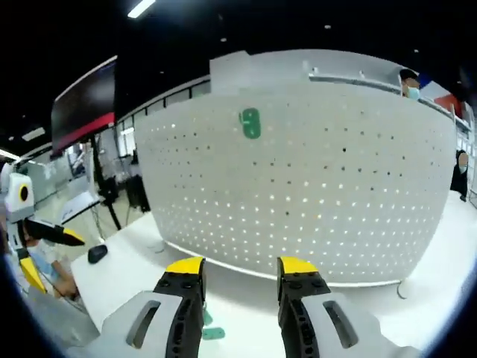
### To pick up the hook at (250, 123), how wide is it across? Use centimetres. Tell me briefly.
To fit around the hook at (250, 123), the fingers should spread 2.7 cm.

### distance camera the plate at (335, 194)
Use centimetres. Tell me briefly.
The plate at (335, 194) lies at roughly 19.7 cm from the camera.

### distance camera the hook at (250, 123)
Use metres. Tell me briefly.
In this image, the depth of the hook at (250, 123) is roughly 0.212 m.

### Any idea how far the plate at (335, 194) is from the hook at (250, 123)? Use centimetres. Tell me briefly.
Going straight from the plate at (335, 194) to the hook at (250, 123) covers 15.8 cm.

